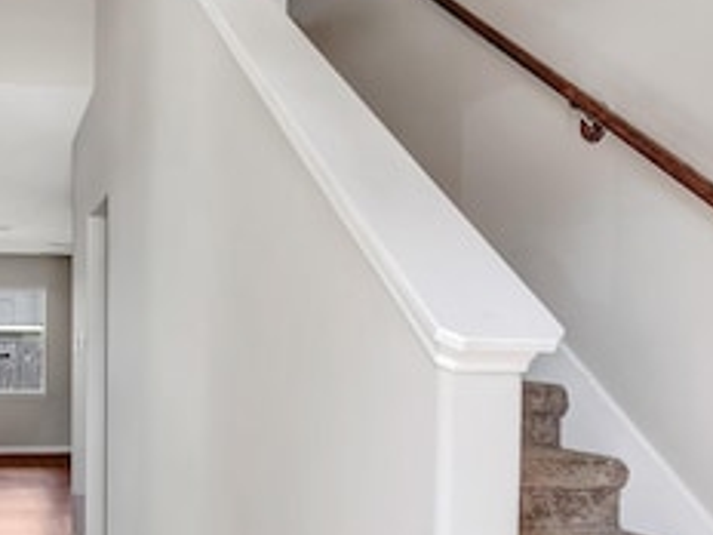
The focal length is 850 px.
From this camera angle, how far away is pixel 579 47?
2687 millimetres

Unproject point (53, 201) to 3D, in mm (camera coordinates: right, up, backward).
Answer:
(-2354, 528, -6346)

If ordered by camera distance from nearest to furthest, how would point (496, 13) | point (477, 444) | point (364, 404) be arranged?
point (477, 444)
point (364, 404)
point (496, 13)

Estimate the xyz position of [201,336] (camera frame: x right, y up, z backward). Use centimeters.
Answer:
(-40, -18, -213)

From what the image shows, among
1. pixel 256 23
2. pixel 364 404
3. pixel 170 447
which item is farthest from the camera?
pixel 170 447

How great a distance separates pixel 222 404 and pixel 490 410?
3.22 feet

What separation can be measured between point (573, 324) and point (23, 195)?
15.3ft

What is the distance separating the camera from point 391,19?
11.9 ft

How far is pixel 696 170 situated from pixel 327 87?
3.24 feet

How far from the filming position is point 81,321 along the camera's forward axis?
4.44m

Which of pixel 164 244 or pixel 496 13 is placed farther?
pixel 496 13

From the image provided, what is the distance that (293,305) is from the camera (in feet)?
5.18

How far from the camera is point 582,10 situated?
2.68 m

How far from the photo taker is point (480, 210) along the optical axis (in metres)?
3.02

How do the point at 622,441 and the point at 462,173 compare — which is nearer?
the point at 622,441

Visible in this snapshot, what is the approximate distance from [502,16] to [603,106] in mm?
650

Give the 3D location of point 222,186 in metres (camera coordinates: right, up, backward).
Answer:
(-0.32, 0.19, -2.00)

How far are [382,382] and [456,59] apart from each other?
2.16m

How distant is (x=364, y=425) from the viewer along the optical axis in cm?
130

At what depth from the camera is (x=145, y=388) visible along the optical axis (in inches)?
106

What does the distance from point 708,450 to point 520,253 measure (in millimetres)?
847

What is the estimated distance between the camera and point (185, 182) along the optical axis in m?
2.31
